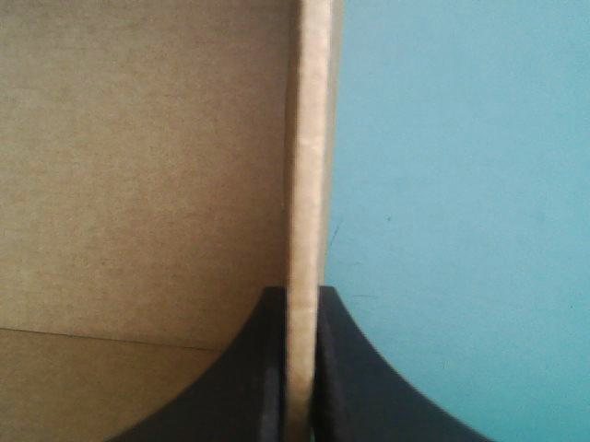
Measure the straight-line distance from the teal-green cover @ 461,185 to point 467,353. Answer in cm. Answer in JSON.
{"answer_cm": 11.2}
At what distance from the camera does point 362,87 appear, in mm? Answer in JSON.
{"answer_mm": 307}
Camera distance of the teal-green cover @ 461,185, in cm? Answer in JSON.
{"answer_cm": 31.0}
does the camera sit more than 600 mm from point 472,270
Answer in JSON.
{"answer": false}
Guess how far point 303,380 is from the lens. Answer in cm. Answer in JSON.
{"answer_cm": 8.7}
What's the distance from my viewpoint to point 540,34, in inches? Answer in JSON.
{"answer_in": 12.6}
